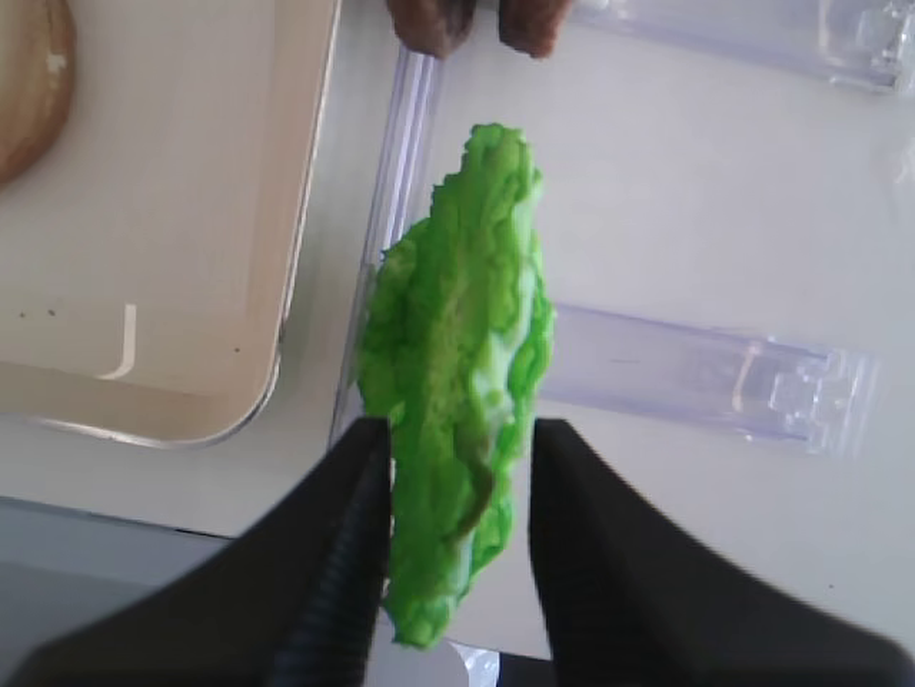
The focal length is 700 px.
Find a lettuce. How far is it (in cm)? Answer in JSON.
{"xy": [462, 372], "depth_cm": 12.1}
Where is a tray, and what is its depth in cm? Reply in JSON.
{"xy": [215, 288], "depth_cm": 23.4}
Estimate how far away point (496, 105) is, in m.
0.234
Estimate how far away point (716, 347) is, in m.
0.247
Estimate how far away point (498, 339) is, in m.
0.118
